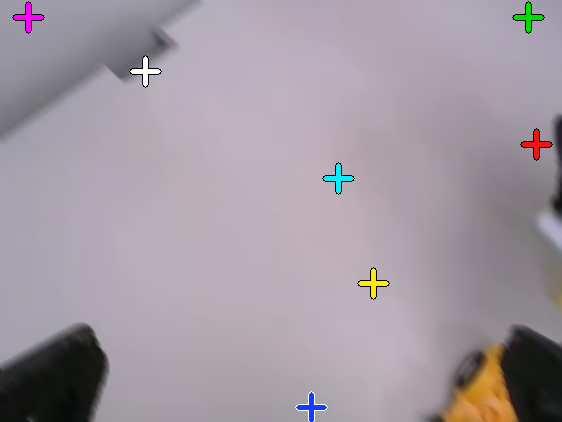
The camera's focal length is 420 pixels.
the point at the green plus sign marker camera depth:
0.382 m
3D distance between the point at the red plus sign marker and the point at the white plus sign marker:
0.355 m
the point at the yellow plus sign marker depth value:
0.299 m
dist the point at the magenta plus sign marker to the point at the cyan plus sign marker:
0.295 m
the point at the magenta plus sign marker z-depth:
0.354 m
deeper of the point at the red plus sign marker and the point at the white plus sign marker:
the point at the white plus sign marker
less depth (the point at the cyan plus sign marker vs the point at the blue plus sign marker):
the point at the blue plus sign marker
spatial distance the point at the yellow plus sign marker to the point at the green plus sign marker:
0.304 m
